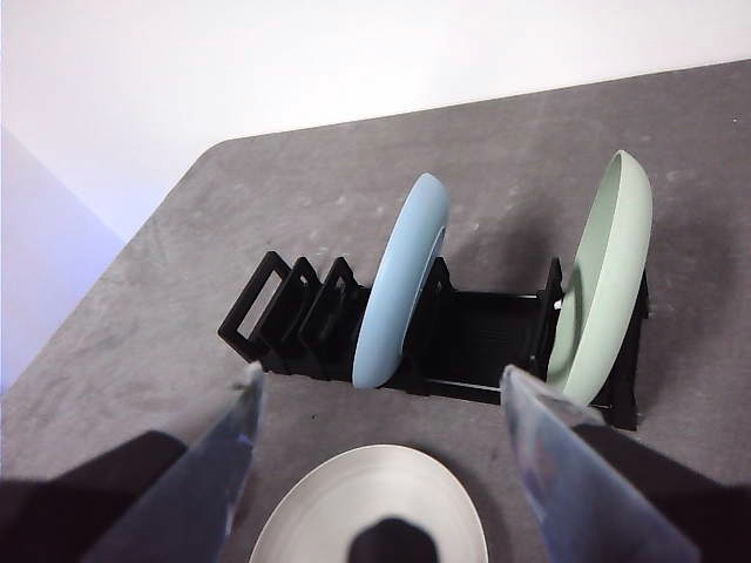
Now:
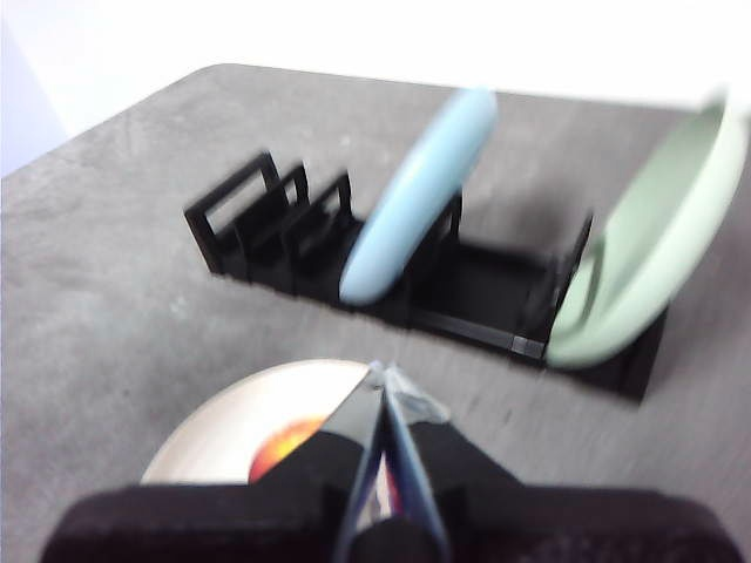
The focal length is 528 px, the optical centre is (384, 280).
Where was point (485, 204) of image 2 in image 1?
[474, 240]
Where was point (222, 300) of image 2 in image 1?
[270, 396]
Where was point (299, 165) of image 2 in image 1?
[303, 258]
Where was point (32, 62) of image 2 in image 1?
[62, 178]
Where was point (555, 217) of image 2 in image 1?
[540, 236]
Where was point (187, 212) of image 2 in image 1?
[220, 330]
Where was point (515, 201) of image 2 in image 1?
[502, 229]
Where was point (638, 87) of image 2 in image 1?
[601, 66]
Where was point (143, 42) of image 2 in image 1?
[148, 139]
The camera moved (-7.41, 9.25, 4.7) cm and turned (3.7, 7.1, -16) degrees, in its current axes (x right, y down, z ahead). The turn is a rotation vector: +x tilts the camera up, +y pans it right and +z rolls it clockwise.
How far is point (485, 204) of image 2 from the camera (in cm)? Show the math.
In image 1: (474, 240)
Lens distortion: small
Without the rotation = (474, 240) rotated by (-3.7, -7.1, 16) degrees = (411, 291)
Parallax in y = 291 - 204 = 87 px
Pixels from centre = 291 - 280 = 11 px
Depth = (focal length * move down - pixels from centre * move ahead) / parallax = (528 * 9.25 - 11 * 4.7) / 87 = (4884 - 51.7) / 87 = 4832.3 / 87 = 55.5 cm
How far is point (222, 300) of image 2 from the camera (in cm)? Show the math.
In image 1: (270, 396)
Lens distortion: small
Without the rotation = (270, 396) rotated by (-3.7, -7.1, 16) degrees = (163, 390)
Parallax in y = 390 - 300 = 90 px
Pixels from centre = 390 - 280 = 110 px
Depth = (focal length * move down - pixels from centre * move ahead) / parallax = (528 * 9.25 - 110 * 4.7) / 90 = (4884 - 517) / 90 = 4367 / 90 = 48.5 cm
